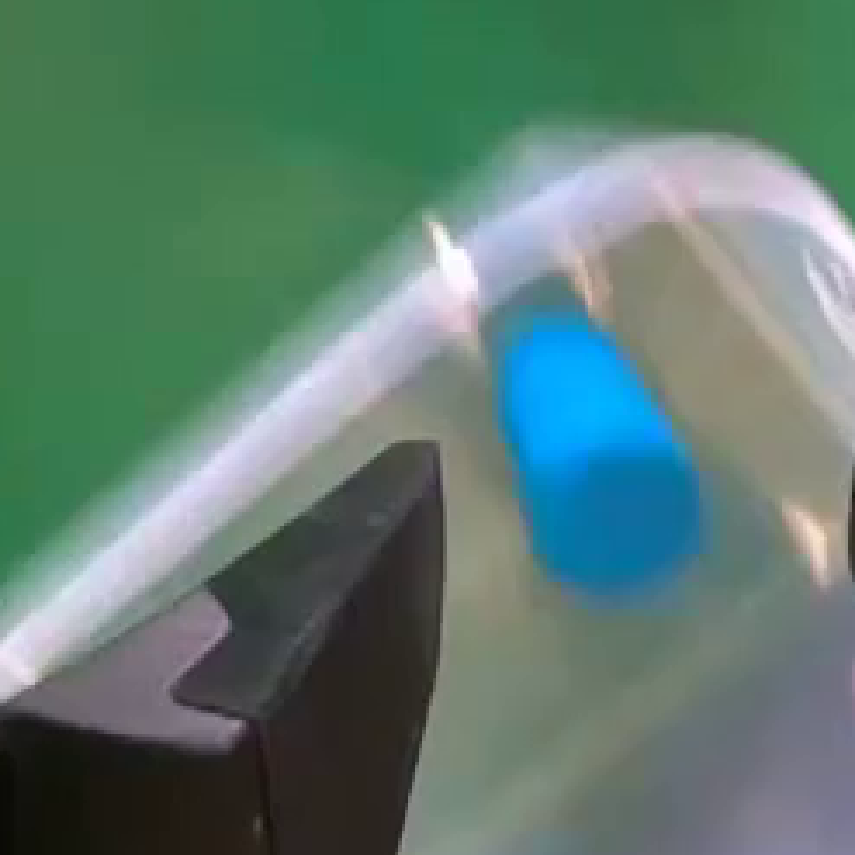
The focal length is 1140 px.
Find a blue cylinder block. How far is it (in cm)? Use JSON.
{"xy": [590, 462], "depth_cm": 18.5}
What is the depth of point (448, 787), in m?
0.271
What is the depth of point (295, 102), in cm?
22.4
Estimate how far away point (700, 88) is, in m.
0.236
